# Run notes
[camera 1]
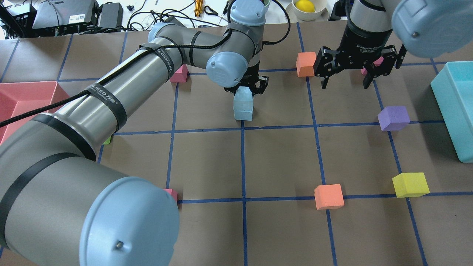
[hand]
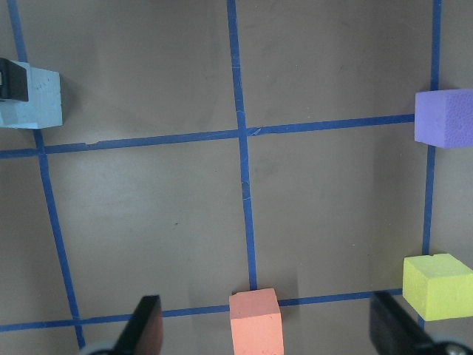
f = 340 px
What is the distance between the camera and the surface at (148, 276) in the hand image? 455 millimetres
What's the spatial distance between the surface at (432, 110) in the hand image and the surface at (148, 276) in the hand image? 400 millimetres
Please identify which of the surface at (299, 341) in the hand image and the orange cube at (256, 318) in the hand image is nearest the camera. the orange cube at (256, 318) in the hand image
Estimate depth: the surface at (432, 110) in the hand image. 381 millimetres
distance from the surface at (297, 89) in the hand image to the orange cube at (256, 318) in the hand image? 277 millimetres
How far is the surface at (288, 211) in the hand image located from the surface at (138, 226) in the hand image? 193 millimetres
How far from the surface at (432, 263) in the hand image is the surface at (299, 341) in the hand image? 208 millimetres
